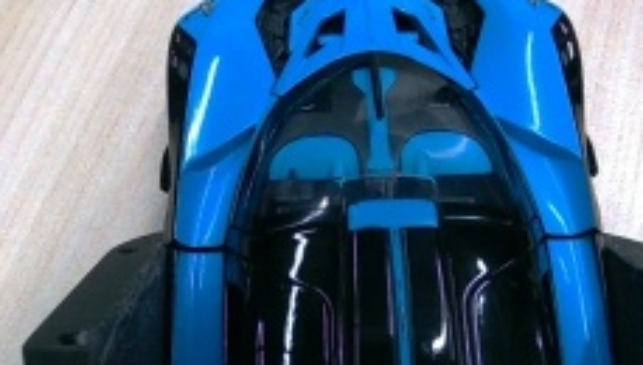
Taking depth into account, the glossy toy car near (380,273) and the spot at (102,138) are 7.6 centimetres apart.
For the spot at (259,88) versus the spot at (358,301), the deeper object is the spot at (259,88).
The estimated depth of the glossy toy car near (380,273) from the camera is 7.0 centimetres.
